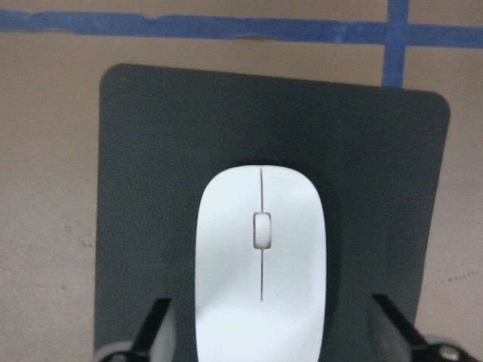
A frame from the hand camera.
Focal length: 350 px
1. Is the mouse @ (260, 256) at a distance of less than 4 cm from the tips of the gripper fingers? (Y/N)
Y
